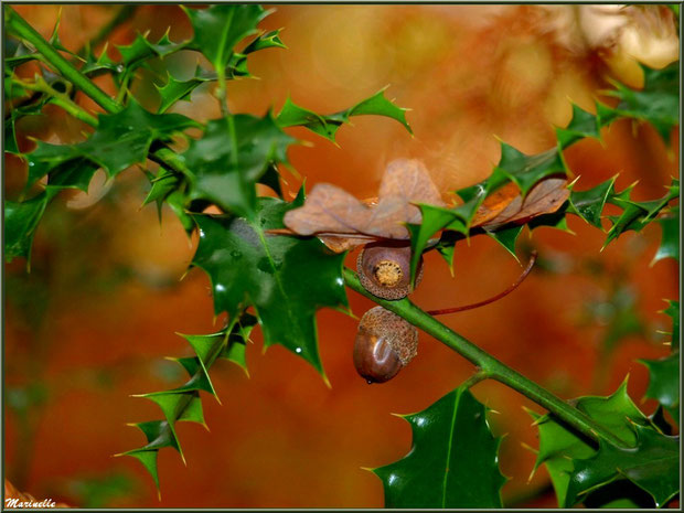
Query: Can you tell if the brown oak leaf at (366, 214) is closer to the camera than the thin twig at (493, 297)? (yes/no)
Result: Yes.
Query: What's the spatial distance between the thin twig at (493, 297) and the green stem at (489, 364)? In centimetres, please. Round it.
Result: About 3 centimetres.
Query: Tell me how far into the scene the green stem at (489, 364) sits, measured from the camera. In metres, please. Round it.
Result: About 0.28 metres.
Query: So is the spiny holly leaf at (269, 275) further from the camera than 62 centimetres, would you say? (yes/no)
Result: No.
